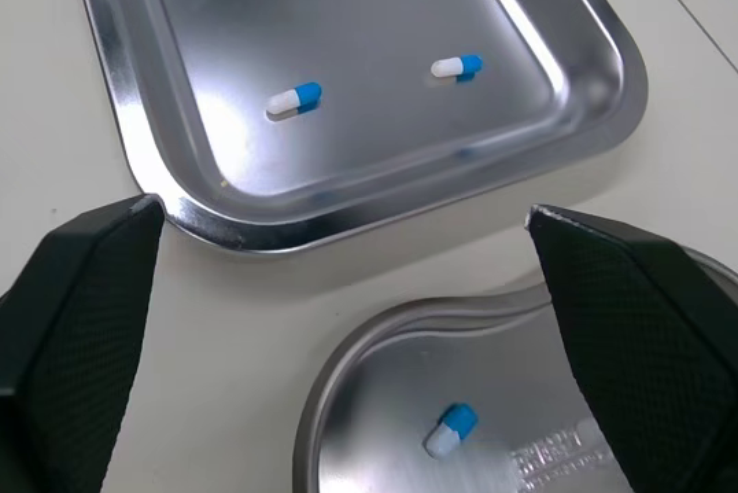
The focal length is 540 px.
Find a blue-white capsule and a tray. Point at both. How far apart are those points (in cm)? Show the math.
Blue-white capsule: pixel (299, 99), depth ~ 20.9 cm
Tray: pixel (242, 17), depth ~ 22.8 cm
Difference in the image plane ~ 4.5 cm
Depth difference = 22.8 - 20.9 = 1.9 cm
Total distance = sqrt(difference in the image plane**2 + depth difference**2) = sqrt(4.5**2 + 1.9**2) = 4.9 cm
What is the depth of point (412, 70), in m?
0.23
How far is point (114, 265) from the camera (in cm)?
7.7
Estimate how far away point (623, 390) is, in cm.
7.3
